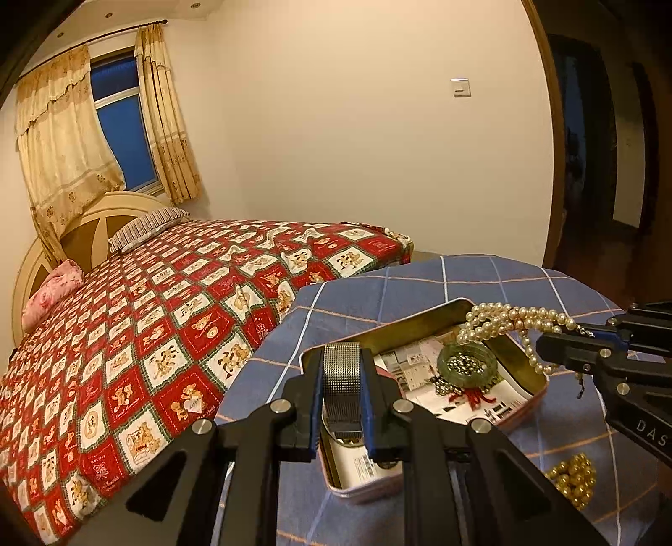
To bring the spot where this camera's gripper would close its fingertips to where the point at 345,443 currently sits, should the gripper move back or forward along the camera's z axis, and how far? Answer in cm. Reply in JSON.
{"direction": "forward", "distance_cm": 6.9}

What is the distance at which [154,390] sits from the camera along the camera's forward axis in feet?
0.91

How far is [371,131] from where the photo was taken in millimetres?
1240

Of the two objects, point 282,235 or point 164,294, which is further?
point 282,235

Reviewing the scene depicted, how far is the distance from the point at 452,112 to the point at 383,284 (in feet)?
3.66

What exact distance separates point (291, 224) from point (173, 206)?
5.045 feet

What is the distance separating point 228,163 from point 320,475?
249.9cm

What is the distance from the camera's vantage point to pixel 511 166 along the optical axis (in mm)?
911

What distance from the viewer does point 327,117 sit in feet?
4.37

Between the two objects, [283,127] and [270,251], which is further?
[283,127]

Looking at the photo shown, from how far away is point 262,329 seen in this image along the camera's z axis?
1.203 ft

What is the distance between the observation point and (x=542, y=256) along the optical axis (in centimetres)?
103.3

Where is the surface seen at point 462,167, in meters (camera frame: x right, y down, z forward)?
(0.614, -0.605, 1.073)

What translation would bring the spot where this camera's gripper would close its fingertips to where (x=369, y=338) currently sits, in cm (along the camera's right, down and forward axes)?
(3.2, 1.7, 13.6)

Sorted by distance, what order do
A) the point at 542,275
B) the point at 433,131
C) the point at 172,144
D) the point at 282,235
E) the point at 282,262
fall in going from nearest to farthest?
the point at 542,275 → the point at 282,262 → the point at 282,235 → the point at 433,131 → the point at 172,144

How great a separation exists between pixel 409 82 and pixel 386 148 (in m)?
0.41

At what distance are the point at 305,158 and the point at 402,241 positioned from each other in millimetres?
1340

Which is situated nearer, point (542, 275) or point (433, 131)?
point (542, 275)

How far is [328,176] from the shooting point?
1.60 m

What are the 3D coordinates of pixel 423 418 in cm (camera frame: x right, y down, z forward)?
(2.7, 4.1, 7.2)

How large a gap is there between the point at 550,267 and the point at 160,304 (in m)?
1.61

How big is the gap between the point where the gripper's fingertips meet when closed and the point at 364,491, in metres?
0.10

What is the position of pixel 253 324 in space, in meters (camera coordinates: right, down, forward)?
(-0.130, 0.054, 0.375)

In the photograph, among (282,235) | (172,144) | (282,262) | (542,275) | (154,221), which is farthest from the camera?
(172,144)

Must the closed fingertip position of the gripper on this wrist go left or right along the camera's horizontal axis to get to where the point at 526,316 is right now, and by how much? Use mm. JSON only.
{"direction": "right", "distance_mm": 111}

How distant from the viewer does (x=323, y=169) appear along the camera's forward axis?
62.38 inches

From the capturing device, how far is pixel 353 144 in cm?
135.7
